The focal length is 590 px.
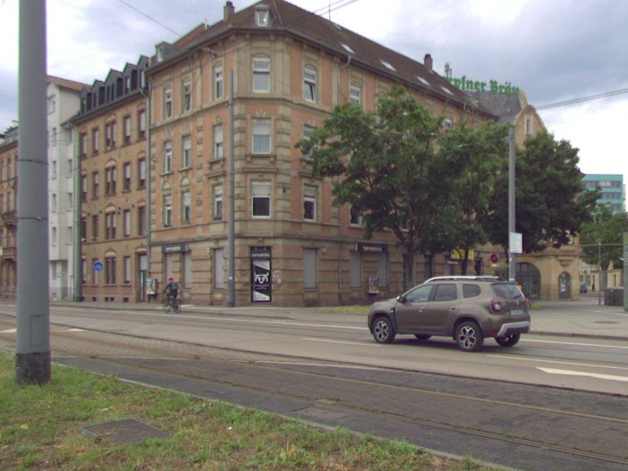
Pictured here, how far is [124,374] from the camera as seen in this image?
10.1 m

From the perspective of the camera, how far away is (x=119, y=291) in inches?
1780

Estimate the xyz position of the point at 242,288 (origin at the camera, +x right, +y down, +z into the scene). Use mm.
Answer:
(-3940, 2913, 34034)

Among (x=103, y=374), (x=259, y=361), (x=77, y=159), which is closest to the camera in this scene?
(x=103, y=374)

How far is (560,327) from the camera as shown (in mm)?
12258

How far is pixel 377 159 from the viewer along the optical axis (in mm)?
26419

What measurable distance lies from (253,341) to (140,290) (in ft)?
96.3

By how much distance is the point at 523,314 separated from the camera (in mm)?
11709

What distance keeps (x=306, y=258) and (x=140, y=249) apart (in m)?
13.6

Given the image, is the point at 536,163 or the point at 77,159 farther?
the point at 77,159

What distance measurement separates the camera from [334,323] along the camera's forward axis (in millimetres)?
23782

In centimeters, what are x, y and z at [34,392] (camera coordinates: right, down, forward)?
(-360, 201, 815)

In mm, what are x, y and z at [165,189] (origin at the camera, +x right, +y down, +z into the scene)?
(-9649, -2846, 40952)

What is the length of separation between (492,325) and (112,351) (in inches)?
341

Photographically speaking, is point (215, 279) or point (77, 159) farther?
point (77, 159)

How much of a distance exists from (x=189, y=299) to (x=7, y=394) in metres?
30.7

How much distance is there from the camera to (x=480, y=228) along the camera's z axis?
128 ft

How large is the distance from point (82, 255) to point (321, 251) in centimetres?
2352

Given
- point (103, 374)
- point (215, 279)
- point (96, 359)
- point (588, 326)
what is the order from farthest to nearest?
point (215, 279) > point (588, 326) > point (96, 359) > point (103, 374)

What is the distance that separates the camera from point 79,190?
1940 inches

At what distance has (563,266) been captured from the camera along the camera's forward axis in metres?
55.4

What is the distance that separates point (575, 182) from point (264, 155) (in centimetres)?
1938

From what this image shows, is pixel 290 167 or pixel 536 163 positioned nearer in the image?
pixel 290 167
